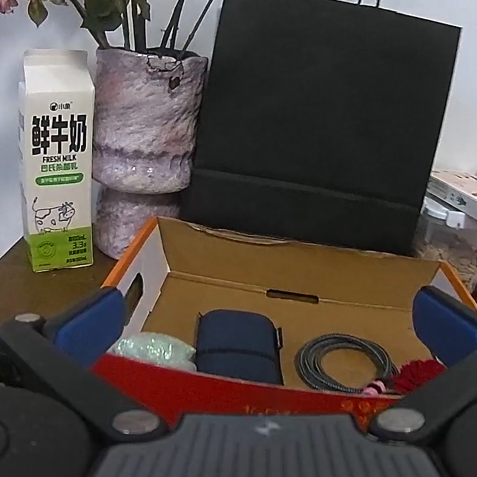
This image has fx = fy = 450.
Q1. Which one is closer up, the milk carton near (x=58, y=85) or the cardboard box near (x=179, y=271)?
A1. The milk carton sits closer.

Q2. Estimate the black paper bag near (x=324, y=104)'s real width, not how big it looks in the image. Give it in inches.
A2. That'd be about 9.9 inches.

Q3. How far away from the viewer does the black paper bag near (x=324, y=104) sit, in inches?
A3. I'd estimate 18.1 inches.

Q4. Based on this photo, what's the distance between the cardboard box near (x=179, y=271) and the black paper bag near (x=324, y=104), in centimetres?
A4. Straight line: 24.1 centimetres.

